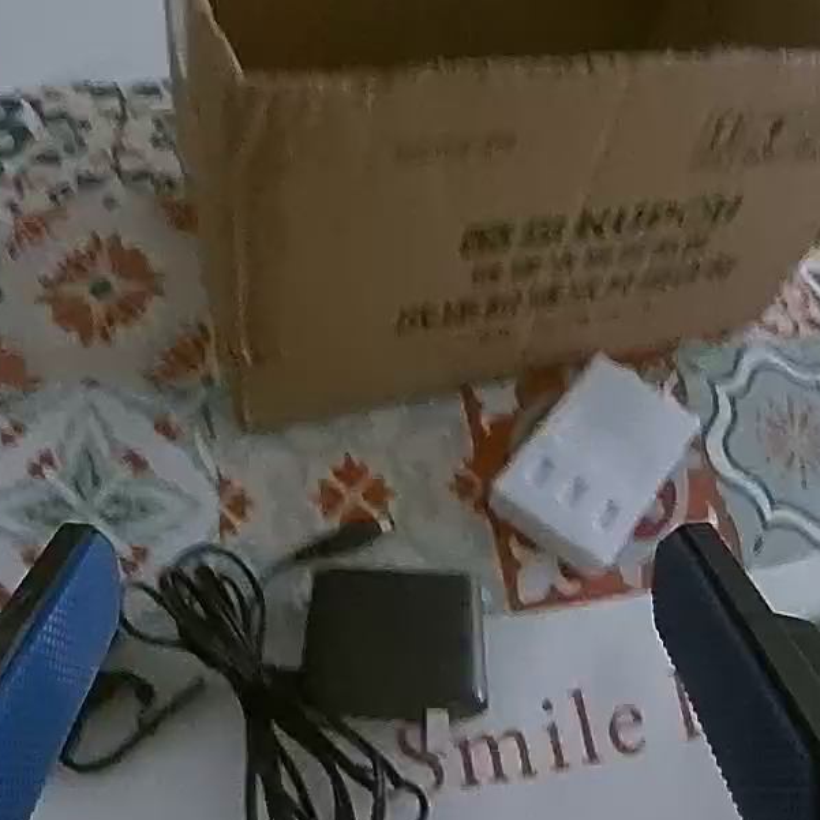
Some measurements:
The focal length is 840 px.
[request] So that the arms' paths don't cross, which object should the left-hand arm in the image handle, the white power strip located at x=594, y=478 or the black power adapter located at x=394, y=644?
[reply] the black power adapter
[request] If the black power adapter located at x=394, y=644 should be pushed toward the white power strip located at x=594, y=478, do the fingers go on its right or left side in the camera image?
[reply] left
